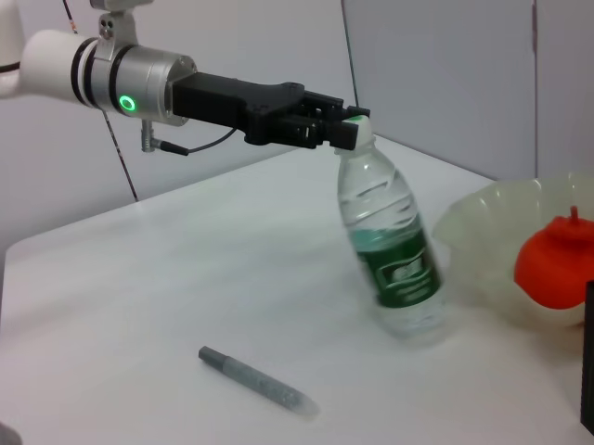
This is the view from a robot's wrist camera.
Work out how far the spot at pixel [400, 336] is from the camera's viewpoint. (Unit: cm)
47.6
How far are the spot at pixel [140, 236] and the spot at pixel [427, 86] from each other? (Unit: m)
0.437
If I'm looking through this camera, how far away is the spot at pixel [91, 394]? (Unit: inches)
19.0
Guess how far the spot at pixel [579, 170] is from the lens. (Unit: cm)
58.3
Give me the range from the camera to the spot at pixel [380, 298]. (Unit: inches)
17.9
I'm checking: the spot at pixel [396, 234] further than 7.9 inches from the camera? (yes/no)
yes
